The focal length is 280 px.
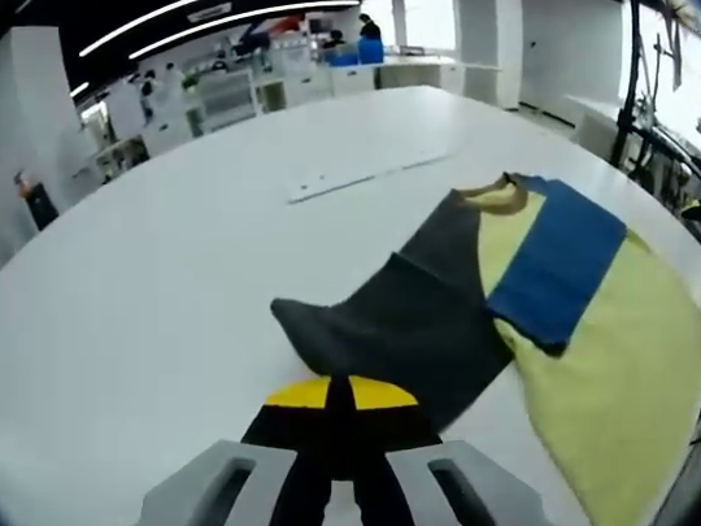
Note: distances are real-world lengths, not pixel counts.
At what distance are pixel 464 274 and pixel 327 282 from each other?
0.130m

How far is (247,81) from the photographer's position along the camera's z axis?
1606mm

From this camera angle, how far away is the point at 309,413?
0.269 ft

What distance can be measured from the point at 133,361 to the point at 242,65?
612.9cm

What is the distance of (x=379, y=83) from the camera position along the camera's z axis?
2950mm

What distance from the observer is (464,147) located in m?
0.456

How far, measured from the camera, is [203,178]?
47.8 cm

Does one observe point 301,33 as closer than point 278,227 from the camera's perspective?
No

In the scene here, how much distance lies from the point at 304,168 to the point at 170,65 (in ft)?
19.625

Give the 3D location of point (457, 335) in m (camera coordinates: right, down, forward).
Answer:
(0.085, 0.057, 0.201)

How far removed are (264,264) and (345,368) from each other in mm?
152

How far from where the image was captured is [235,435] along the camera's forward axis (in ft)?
0.548

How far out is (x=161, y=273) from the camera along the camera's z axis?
1.011 feet

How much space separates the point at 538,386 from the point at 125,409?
370 millimetres

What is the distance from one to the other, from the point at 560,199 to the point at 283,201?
1.347ft

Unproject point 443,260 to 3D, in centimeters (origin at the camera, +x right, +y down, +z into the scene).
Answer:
(9.1, -0.3, 26.1)

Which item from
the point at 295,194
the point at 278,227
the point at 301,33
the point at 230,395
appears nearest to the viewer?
the point at 230,395

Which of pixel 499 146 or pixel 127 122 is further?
pixel 127 122

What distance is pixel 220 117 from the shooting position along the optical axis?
66.11 inches

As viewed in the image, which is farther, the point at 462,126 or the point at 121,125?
the point at 121,125

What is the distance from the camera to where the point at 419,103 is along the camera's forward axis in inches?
27.78

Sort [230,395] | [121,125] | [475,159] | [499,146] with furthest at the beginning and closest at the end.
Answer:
1. [121,125]
2. [499,146]
3. [475,159]
4. [230,395]

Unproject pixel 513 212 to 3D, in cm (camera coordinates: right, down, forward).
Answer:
(20.8, -6.4, 30.4)
